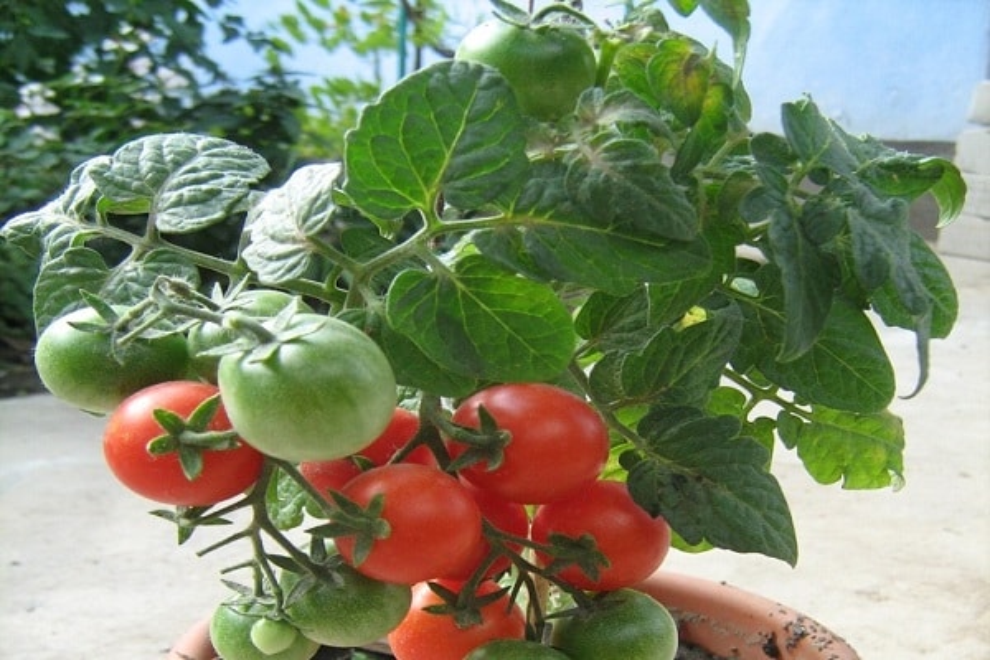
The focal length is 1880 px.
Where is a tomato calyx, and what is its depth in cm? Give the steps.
Pixel: (192, 436)
Endpoints: (147, 446), (235, 431)
Span in the image = √((235 − 147)² + (446 − 431)²) = 89 px
True span ≈ 1.7 cm
Distance from the camera = focal length × true span / span in the image = 1880 × 1.7 / 89 = 35.9 cm
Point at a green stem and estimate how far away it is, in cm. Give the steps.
Pixel: (606, 410)
Endpoints: (570, 367), (641, 449)
Span in the image = √((641 − 570)² + (449 − 367)²) = 108 px
True span ≈ 2.5 cm
Distance from the camera = focal length × true span / span in the image = 1880 × 2.5 / 108 = 43.5 cm
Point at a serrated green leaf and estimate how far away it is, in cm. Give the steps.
Pixel: (586, 243)
Endpoints: (476, 235), (707, 273)
Span in the image = √((707 − 476)² + (273 − 235)²) = 234 px
True span ≈ 4.6 cm
Distance from the camera = focal length × true span / span in the image = 1880 × 4.6 / 234 = 37.0 cm
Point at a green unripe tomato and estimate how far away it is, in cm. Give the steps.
Pixel: (311, 391)
Endpoints: (223, 401), (395, 381)
Span in the image = √((395 − 223)² + (401 − 381)²) = 173 px
True span ≈ 3.1 cm
Distance from the camera = focal length × true span / span in the image = 1880 × 3.1 / 173 = 33.7 cm
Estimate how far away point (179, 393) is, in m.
0.369
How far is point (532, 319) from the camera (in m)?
0.382
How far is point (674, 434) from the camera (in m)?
0.410
